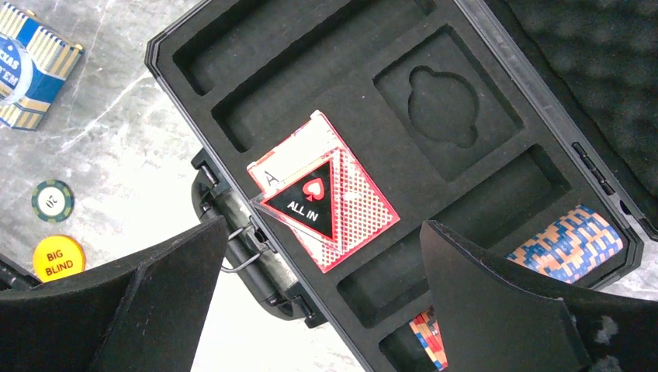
Estimate how much forward motion is left before the fingertips come level with the case. Tell me briefly. Answer: 14.2 cm in the pointing direction.
Estimate how much forward motion is left before the fingertips come level with the chip at (53, 194). Tell me briefly. Answer: 11.1 cm in the pointing direction.
Estimate the left/right move needed to align the gripper with the case. Tell me briefly. Answer: Estimate: 5.5 cm right.
Looking at the image, how far left or right of the fingertips is the chip at (53, 194)? Tell me briefly. Answer: Probably 25.8 cm left.
